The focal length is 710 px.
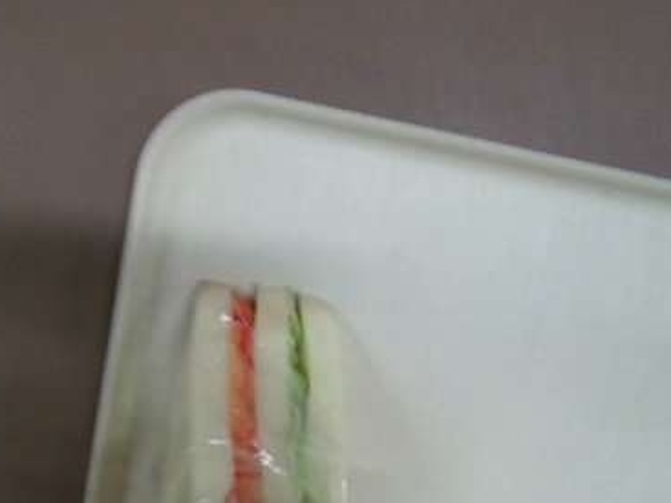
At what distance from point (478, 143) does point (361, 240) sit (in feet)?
0.178

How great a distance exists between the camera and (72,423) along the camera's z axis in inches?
9.92

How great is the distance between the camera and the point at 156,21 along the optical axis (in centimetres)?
25.0

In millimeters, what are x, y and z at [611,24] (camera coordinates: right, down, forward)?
(97, -79, 264)

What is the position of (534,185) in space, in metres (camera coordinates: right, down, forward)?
(0.072, -0.023, 0.264)

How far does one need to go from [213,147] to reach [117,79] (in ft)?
0.132

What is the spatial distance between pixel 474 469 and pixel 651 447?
6.9 cm

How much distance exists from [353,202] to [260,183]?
0.034 metres

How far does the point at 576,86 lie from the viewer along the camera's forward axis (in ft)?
0.865

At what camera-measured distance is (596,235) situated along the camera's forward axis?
0.267 m

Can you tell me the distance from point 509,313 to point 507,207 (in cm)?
3.9

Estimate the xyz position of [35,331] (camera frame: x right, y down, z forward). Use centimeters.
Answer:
(-10.9, 2.9, 25.0)

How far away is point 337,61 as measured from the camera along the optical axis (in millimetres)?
256

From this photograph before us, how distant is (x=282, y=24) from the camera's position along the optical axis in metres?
0.254

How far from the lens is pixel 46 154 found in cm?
24.8

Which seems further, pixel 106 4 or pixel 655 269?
pixel 655 269

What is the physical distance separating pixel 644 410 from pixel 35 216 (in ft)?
0.777

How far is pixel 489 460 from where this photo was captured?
0.266 m

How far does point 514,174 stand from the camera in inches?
10.36
